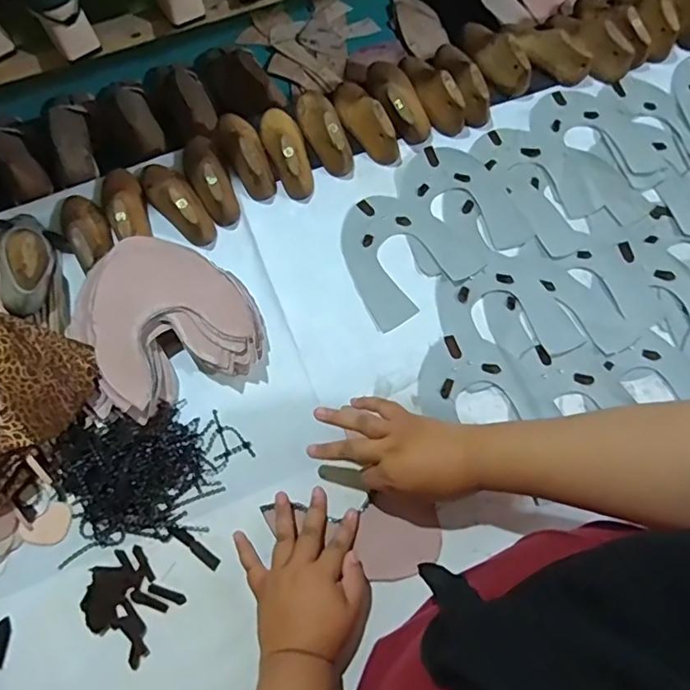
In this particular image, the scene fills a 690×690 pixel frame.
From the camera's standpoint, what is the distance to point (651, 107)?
74.6 cm

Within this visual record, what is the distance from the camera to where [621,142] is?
72.6cm

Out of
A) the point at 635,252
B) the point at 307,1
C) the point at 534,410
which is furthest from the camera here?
the point at 307,1

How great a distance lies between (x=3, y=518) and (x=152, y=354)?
22.4cm

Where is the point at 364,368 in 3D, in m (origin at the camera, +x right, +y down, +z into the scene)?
(0.023, 0.027, 0.628)

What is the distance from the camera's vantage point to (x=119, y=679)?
0.519 meters

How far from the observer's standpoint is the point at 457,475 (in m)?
0.494

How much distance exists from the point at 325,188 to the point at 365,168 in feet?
0.204

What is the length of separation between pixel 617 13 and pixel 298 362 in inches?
25.91

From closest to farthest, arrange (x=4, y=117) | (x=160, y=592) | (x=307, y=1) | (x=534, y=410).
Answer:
1. (x=160, y=592)
2. (x=534, y=410)
3. (x=4, y=117)
4. (x=307, y=1)

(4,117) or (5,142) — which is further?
(4,117)

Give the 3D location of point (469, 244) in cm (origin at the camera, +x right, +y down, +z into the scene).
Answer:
(15.7, -12.7, 68.2)

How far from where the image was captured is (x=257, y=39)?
3.196ft

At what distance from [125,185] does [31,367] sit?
0.912 ft

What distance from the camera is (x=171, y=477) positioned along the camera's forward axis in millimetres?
574

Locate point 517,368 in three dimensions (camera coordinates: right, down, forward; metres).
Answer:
(0.198, 0.026, 0.623)

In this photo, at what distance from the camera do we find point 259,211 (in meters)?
0.700

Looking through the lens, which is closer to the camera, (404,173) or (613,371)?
(613,371)

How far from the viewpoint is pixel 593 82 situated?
76.2cm

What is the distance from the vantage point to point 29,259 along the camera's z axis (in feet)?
1.911

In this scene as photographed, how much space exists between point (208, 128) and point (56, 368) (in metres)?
0.421

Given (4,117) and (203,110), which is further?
(4,117)

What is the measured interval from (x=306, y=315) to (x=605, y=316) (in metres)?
0.357
